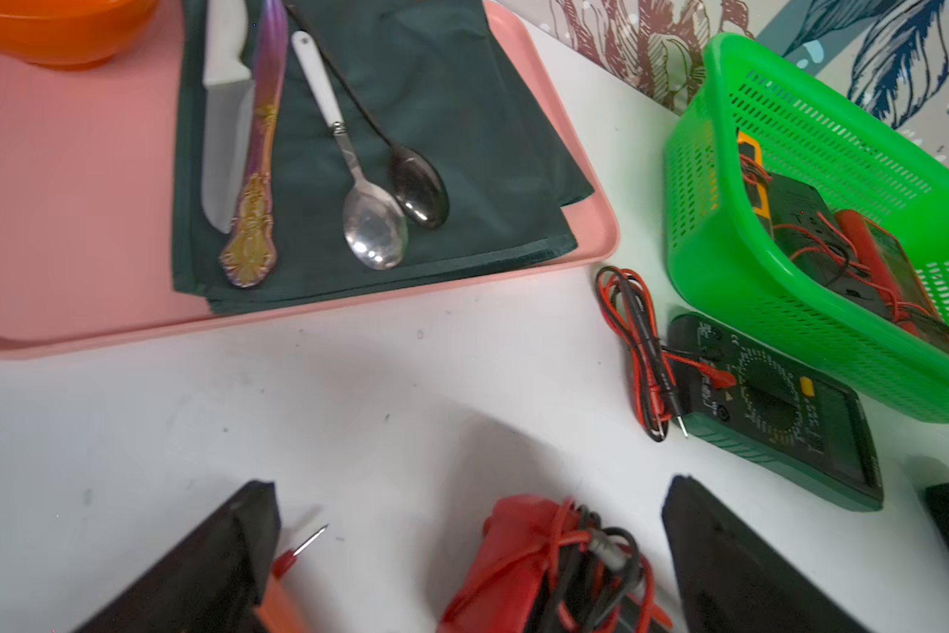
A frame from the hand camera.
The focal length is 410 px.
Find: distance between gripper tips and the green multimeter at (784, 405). Approximately 294 mm
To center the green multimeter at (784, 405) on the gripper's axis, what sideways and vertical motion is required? 218 mm right, then 126 mm down
